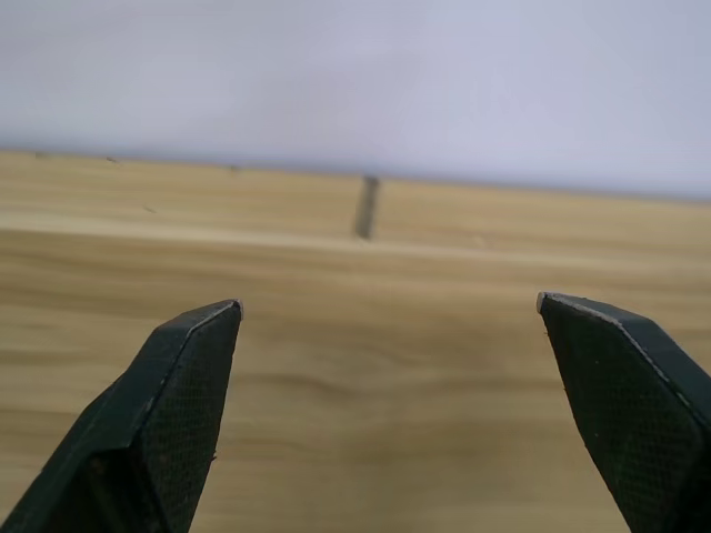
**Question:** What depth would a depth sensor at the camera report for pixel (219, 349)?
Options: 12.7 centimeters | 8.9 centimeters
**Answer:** 8.9 centimeters

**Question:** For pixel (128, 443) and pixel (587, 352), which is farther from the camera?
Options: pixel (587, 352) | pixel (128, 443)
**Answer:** pixel (587, 352)

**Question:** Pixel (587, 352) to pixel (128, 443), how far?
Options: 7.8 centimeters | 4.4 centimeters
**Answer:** 7.8 centimeters

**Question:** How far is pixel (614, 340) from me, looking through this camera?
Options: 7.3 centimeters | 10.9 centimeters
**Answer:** 7.3 centimeters

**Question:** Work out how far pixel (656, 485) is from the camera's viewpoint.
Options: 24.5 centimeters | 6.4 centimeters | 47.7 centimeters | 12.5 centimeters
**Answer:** 6.4 centimeters

